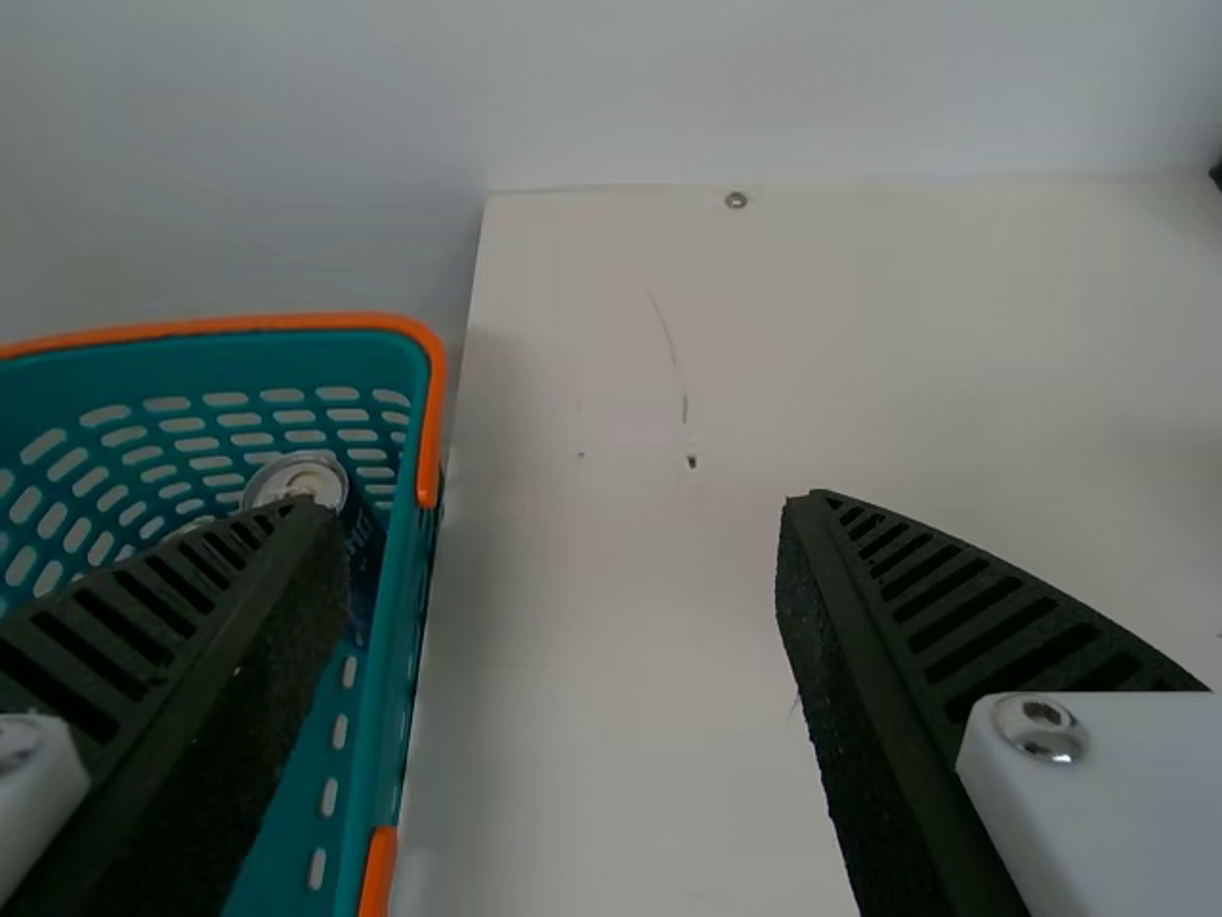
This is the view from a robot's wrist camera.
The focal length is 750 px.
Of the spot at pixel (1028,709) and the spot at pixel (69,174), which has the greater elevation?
the spot at pixel (1028,709)

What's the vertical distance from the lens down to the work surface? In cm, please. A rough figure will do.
33 centimeters

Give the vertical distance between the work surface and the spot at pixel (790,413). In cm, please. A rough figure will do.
0 centimeters

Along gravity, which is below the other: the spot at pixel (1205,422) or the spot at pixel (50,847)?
the spot at pixel (1205,422)

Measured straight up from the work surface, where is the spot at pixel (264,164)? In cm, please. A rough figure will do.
3 centimeters

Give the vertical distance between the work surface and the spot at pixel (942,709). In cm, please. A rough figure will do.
25 centimeters

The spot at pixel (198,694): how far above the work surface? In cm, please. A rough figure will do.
26 centimeters

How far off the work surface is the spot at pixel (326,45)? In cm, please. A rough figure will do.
11 centimeters

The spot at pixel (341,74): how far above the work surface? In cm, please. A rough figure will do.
9 centimeters

